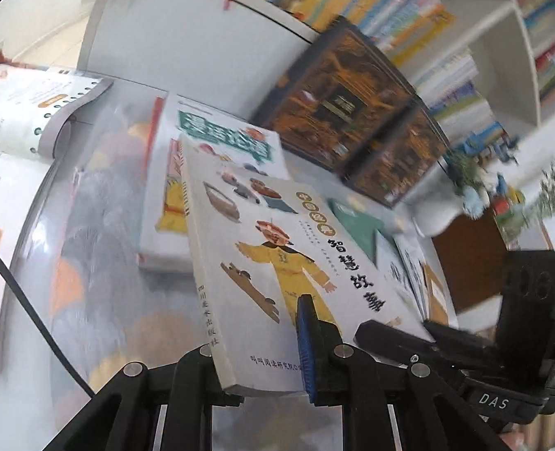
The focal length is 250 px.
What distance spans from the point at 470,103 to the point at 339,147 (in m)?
0.406

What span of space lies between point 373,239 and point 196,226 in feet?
1.218

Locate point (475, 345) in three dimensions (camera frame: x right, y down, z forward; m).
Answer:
(0.155, 0.090, 0.135)

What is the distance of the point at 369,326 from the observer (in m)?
0.131

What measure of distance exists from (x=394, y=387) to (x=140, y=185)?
9.59 inches

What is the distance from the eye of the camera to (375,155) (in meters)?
0.441

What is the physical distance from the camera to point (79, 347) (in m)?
0.116

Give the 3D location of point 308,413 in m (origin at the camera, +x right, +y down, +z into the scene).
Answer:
(0.030, 0.178, 0.192)

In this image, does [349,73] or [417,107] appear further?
[417,107]

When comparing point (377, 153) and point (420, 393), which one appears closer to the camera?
point (420, 393)

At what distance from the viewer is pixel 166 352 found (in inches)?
6.09

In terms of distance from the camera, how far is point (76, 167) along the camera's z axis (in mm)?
178

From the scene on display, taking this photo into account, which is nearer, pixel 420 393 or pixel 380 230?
pixel 420 393

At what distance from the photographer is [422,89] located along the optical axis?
411mm

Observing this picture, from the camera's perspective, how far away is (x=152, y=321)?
0.160 metres

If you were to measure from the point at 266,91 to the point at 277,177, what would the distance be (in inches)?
6.36

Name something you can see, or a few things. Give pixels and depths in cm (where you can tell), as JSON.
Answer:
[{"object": "white storybook", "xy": [279, 259], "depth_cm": 16.0}, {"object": "glass-topped table", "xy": [114, 251]}, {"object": "green title", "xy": [221, 144], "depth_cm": 25.8}, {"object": "white bookshelf", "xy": [526, 66]}, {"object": "black cable", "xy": [24, 292]}]

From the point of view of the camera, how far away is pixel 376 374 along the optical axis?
64 millimetres
